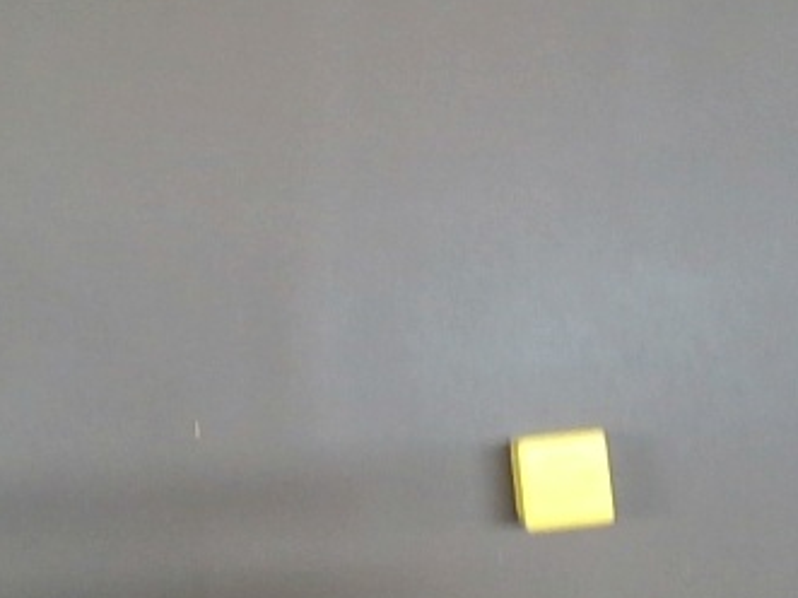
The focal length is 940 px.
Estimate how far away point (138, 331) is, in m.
0.574
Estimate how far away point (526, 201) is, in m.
0.575
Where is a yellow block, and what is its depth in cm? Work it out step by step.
Location: (562, 481)
Edge pixels: (512, 486), (610, 475)
Span in the image = sqrt((610 - 512)**2 + (486 - 475)**2) = 99 px
True span ~ 5.5 cm
Distance from the camera = focal length * true span / span in the image = 940 * 5.5 / 99 = 52.2 cm
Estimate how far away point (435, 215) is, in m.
0.575
